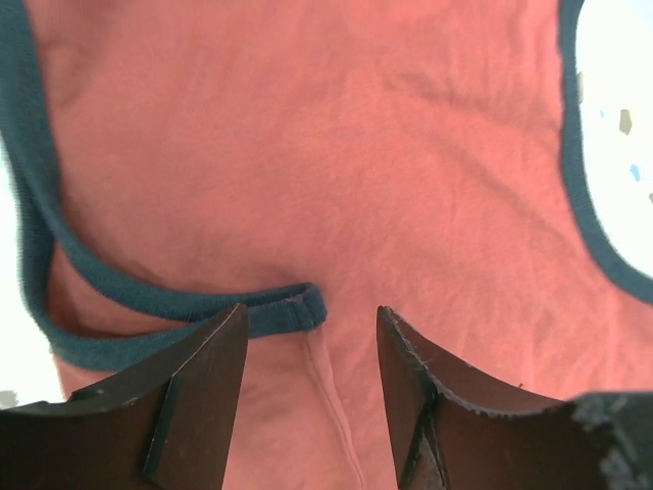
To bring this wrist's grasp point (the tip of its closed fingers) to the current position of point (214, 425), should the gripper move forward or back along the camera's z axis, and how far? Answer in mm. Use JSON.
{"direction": "back", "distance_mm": 45}

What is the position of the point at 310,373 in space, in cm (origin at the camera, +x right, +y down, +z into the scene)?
(-1.2, 6.5, 20.9)

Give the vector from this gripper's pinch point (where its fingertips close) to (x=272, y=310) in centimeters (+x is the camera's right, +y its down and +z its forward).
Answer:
(-2.2, 0.7, 5.2)

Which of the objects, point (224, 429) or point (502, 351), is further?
point (502, 351)

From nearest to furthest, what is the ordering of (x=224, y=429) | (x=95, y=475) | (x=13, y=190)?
(x=95, y=475), (x=224, y=429), (x=13, y=190)

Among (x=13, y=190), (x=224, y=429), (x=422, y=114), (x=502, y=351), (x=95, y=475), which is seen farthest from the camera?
(x=502, y=351)

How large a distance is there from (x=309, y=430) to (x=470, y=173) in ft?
0.55

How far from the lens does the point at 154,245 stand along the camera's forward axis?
0.614ft

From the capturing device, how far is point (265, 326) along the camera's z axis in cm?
19.9

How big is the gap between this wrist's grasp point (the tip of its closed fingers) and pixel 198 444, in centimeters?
6.5

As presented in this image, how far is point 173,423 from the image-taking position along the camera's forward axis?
7.6cm

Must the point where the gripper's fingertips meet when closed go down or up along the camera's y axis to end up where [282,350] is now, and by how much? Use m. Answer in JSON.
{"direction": "down", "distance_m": 0.028}

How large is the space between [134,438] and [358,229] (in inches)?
6.34

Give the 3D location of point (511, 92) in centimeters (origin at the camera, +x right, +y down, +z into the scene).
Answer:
(10.3, -9.0, 22.7)

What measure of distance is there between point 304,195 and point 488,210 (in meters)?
0.11

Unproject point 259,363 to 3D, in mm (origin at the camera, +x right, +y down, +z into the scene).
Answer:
(-37, 59, 202)

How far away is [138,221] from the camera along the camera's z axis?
0.607 ft

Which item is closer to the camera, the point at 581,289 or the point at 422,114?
the point at 422,114

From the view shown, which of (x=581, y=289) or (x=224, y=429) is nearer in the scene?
(x=224, y=429)

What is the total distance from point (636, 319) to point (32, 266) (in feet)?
1.13

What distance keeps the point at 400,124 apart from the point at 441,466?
181 millimetres

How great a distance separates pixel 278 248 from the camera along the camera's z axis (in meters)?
0.20

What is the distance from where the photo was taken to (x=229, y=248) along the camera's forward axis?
19.5cm

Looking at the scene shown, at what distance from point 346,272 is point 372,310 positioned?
0.03 meters

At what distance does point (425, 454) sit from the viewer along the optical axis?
7.4 centimetres

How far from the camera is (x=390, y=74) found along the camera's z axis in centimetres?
20.9

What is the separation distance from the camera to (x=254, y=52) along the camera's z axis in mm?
193
